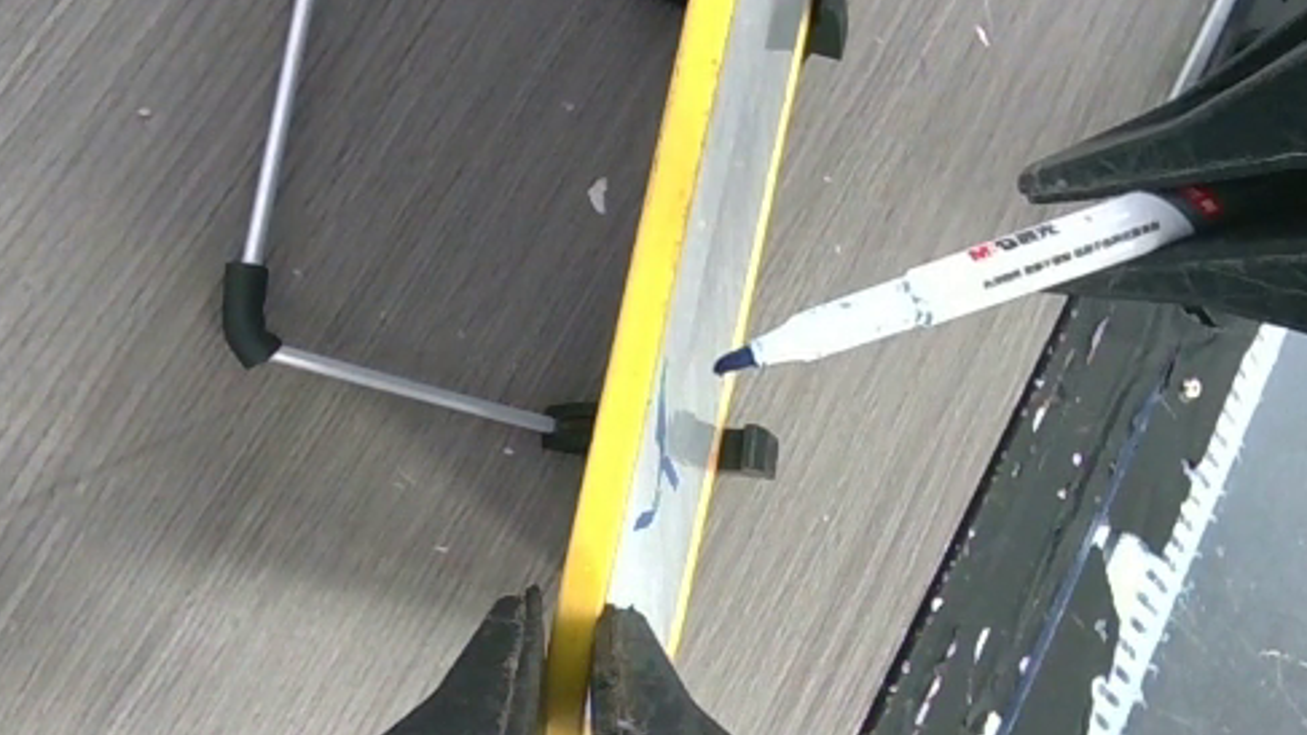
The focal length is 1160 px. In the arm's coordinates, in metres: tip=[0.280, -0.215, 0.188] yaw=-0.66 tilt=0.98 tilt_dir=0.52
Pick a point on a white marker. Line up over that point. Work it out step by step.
White marker: pixel (1096, 237)
Going straight down, the gripper lands at: (237, 555)
Error right in the picture ≈ 0.093 m
Error up in the picture ≈ 0.058 m
Picture right, in the arm's axes = (cos(yaw), sin(yaw)) = (cos(-0.66), sin(-0.66)) = (0.790, -0.613)
Picture up, in the arm's axes = (-sin(yaw), cos(yaw)) = (0.613, 0.790)
Move = error right × picture right + error up × picture up = 0.093 × (0.790, -0.613) + 0.058 × (0.613, 0.790) = (0.109, -0.011) m
New position = tip + move = (0.280, -0.215) + (0.109, -0.011) = (0.389, -0.226) m
Length of the move = √(0.109² + (-0.011)²) = 0.110 m
Lined up already (within 0.02 m)? 0.110 ≥ 0.02, so no
